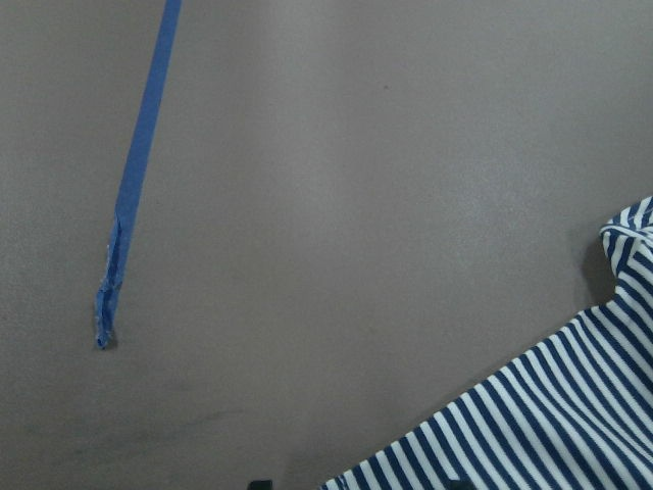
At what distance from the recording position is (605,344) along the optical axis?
0.602 ft

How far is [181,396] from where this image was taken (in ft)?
0.561

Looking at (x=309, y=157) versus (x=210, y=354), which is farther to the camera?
(x=309, y=157)

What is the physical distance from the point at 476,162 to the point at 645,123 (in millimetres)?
97

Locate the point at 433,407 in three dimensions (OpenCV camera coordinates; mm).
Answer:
(38, 58, 172)

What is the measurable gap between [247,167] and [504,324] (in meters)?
0.132

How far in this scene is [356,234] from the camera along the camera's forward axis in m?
0.206

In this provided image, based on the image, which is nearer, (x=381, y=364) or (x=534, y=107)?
(x=381, y=364)

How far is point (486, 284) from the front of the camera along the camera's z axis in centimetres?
19.6

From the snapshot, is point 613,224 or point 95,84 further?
point 95,84

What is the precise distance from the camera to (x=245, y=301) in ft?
0.621

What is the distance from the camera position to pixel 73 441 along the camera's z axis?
0.162m

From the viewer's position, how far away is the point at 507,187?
8.70 inches

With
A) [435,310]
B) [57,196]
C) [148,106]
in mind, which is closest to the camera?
[435,310]

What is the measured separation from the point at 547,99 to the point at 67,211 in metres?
0.242

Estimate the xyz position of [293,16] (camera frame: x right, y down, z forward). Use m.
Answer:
(-0.020, -0.135, 0.278)

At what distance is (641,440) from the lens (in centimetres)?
16.5

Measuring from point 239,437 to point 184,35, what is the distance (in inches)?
8.60

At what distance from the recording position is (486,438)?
165 millimetres

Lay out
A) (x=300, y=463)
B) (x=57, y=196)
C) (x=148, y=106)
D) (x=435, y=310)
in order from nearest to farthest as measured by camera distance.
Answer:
1. (x=300, y=463)
2. (x=435, y=310)
3. (x=57, y=196)
4. (x=148, y=106)

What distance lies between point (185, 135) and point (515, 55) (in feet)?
0.612

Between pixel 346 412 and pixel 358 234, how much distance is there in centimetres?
7.5

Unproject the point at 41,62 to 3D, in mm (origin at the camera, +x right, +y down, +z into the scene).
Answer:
(-154, -100, 255)
